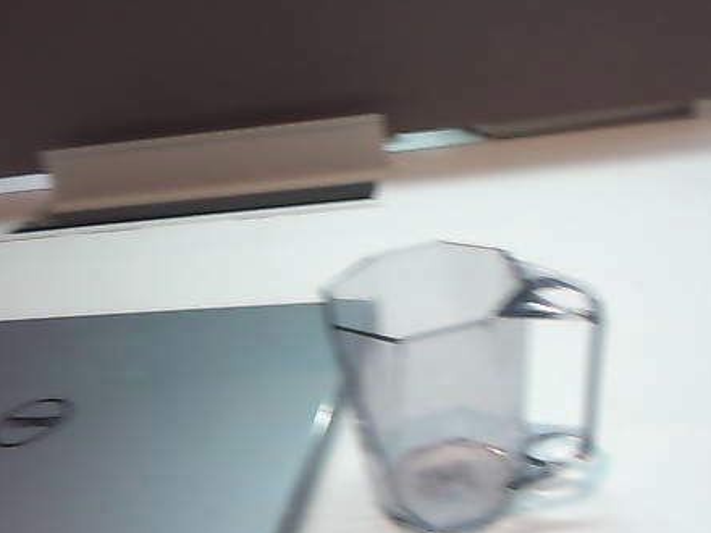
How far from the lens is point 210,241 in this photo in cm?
64.9

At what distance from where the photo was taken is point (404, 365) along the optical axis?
0.25 metres

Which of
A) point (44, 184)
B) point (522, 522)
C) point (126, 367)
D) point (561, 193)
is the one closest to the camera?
point (522, 522)

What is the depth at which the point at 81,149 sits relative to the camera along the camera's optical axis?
811 mm

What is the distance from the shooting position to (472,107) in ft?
2.44

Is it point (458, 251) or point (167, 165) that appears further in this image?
point (167, 165)

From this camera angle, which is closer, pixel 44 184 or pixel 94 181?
pixel 94 181

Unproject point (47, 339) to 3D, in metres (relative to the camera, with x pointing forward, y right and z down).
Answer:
(0.485, -0.194, 0.047)

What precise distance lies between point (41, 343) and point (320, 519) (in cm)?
25.1

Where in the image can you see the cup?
(443, 388)

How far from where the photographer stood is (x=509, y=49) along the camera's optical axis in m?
0.71

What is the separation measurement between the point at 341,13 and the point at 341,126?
0.343 ft

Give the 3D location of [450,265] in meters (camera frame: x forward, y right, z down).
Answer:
(0.307, 0.040, 0.000)

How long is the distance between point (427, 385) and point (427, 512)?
66 mm

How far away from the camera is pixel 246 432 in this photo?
13.95 inches

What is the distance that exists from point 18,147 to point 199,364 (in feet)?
1.80

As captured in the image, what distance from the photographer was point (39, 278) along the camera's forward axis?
63.9 centimetres

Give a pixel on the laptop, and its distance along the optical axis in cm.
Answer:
(105, 454), 36.1 cm

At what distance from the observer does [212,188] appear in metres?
0.80
